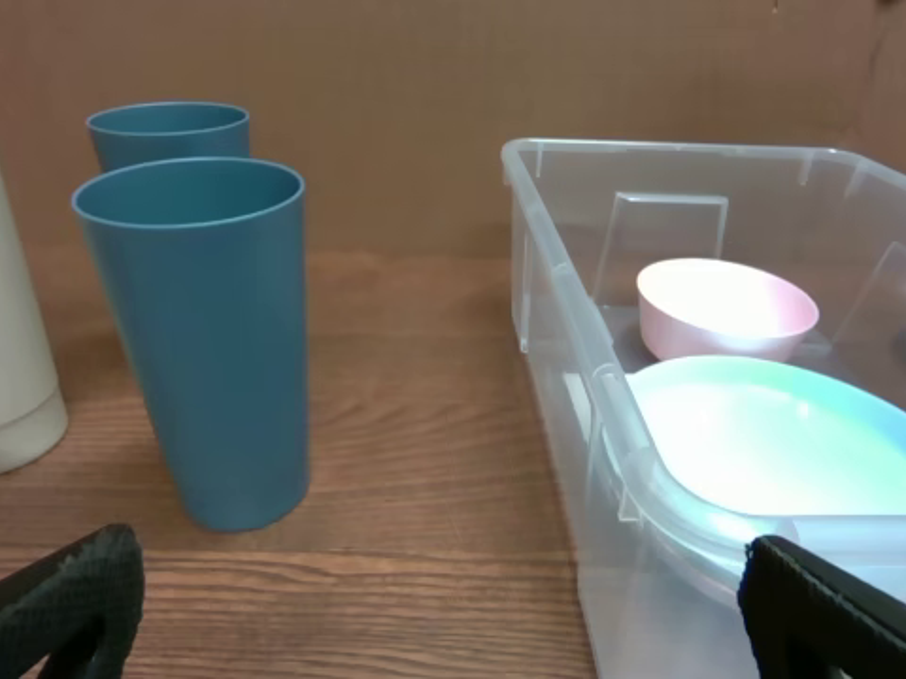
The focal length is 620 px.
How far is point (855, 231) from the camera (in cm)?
41.5
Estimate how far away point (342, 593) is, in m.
0.28
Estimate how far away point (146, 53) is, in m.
0.52
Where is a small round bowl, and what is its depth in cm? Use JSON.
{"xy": [720, 308], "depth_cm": 43.6}
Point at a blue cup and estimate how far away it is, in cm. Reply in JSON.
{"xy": [208, 308], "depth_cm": 23.0}
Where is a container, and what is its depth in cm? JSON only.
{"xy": [805, 214], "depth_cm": 44.8}
